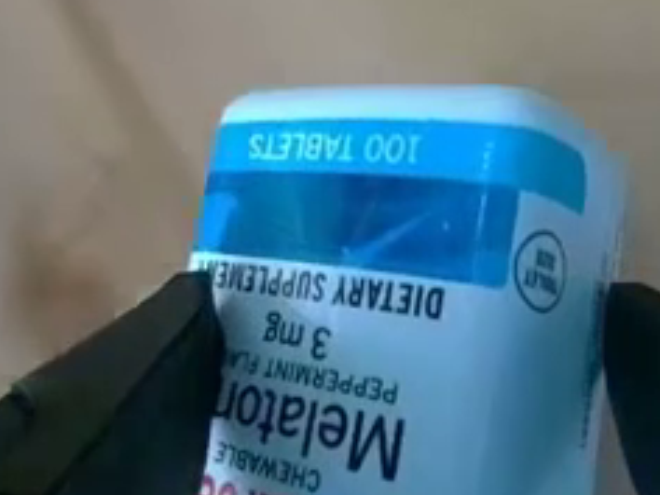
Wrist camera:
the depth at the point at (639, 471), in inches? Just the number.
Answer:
3.9
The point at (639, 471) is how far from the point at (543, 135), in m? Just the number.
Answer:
0.038
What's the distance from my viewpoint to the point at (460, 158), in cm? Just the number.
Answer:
8.9
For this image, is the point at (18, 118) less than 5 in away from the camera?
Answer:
no
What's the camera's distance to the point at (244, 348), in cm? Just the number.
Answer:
9.8
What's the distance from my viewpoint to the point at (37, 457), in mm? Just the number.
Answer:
66
